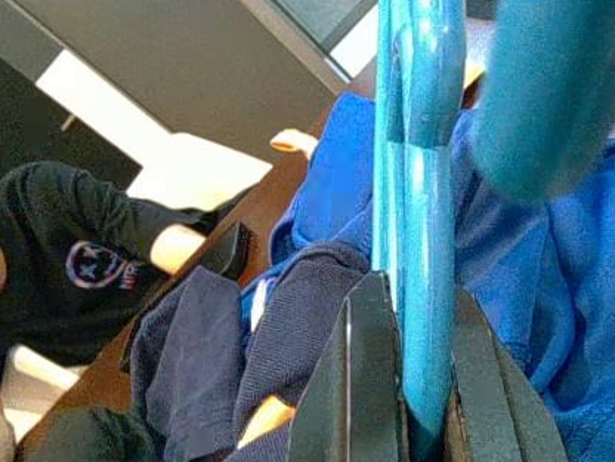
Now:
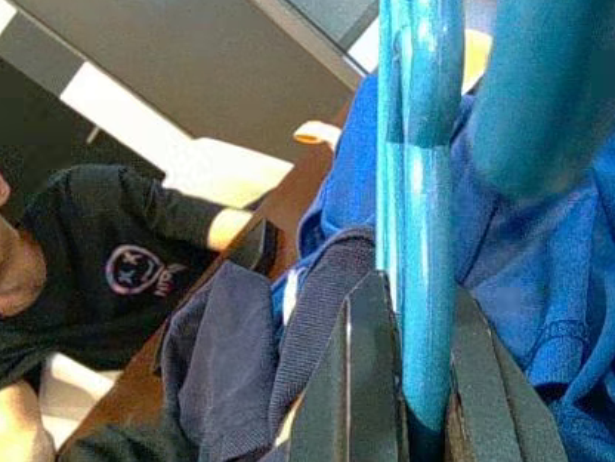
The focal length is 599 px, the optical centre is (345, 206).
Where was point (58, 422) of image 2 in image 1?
[19, 414]
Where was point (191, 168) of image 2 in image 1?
[167, 162]
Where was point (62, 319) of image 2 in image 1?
[24, 312]
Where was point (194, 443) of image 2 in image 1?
[160, 441]
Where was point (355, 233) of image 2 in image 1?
[322, 249]
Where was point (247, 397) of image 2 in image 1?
[213, 400]
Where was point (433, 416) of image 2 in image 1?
moved
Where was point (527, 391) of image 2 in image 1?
on the gripper
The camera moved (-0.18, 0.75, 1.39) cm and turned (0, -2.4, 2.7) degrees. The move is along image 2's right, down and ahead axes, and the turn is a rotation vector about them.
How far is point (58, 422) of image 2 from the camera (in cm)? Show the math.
Same point in image 1: (19, 414)
Lens distortion: small
With the camera's turn undone = (19, 414) rotated by (0, 2.4, -2.7) degrees = (61, 424)
Shift in x = 61 - 58 = 3 px, too small to triangulate
Depth ≈ 84.2 cm
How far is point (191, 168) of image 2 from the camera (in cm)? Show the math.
Same point in image 1: (167, 162)
Lens distortion: small
With the camera's turn undone = (167, 162) rotated by (0, 2.4, -2.7) degrees = (192, 170)
Shift in y = 170 - 168 = 2 px, too small to triangulate
Depth ≈ 113.7 cm
